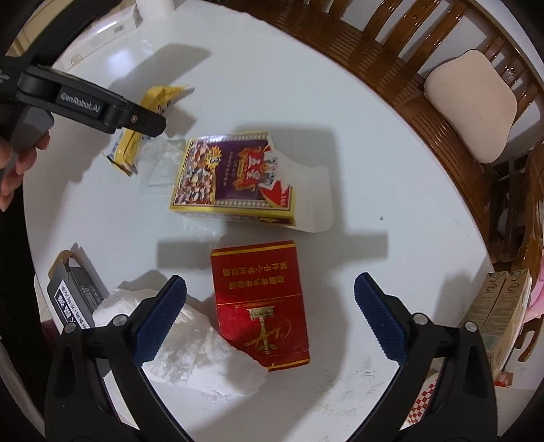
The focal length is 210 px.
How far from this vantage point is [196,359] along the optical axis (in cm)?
9.3

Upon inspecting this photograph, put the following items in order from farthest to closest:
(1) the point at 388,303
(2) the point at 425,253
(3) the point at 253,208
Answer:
1. (2) the point at 425,253
2. (3) the point at 253,208
3. (1) the point at 388,303

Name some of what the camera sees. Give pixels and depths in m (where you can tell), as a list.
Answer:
- black box (73, 299)
- red pack (260, 302): 0.123 m

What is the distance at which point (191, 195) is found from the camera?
13.3 centimetres

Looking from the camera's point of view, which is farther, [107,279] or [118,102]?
[107,279]

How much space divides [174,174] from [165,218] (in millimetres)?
37

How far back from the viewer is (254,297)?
0.12 m

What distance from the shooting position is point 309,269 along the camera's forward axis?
0.499 feet

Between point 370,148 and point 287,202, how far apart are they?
125mm

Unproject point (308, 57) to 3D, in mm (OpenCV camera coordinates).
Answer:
(47, -210, 210)

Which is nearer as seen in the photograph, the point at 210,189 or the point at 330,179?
the point at 210,189

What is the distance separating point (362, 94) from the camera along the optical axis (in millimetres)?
203

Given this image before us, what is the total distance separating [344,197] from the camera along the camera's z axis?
16.8 cm

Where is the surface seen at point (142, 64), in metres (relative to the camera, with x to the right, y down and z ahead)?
(-0.181, -0.216, 0.190)

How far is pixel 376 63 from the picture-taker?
56.3cm

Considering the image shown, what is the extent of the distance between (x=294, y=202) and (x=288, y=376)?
0.13m

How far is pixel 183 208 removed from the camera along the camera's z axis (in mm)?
133

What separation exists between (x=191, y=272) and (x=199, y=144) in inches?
3.78
